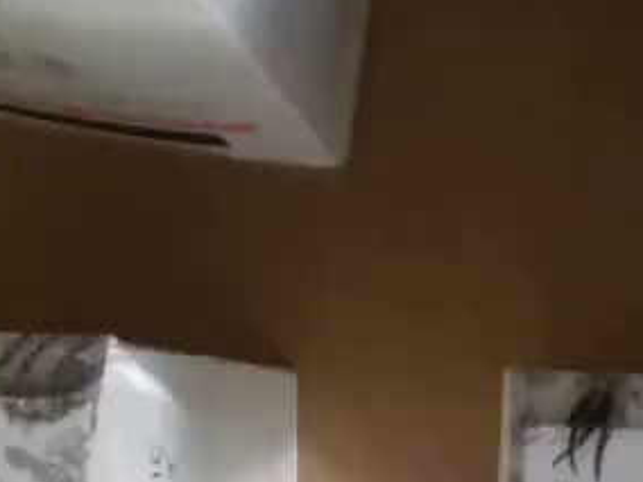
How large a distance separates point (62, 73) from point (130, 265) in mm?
104

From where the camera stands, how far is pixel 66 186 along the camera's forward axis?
41.1 cm

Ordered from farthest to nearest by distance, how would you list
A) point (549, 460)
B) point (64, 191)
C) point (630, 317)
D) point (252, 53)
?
point (64, 191) > point (630, 317) > point (252, 53) > point (549, 460)

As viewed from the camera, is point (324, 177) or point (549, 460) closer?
point (549, 460)

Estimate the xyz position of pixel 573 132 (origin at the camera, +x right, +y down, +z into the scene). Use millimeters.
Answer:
(73, -32, 391)

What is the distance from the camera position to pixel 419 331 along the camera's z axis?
1.286 ft

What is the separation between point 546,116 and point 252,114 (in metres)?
0.102

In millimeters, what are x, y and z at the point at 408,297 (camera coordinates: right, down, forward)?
(25, 16, 393)

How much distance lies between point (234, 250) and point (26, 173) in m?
0.064

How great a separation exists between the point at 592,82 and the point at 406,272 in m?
0.077

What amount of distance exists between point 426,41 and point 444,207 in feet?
0.158

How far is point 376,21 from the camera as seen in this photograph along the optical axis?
0.401 metres

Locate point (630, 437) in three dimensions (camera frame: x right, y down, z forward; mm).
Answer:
(46, 29, 198)

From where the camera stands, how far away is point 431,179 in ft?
1.297

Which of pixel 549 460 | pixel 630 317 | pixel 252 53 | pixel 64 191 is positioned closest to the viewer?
pixel 549 460

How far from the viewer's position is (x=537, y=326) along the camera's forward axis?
387mm

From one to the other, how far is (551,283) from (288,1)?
0.419 feet

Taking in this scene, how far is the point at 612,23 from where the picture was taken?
15.43 inches

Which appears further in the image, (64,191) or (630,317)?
(64,191)

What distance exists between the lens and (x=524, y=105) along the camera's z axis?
39.3cm

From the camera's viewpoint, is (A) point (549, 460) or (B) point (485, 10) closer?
(A) point (549, 460)

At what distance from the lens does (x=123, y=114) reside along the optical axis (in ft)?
1.129

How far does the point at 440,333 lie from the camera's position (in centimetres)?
39.1
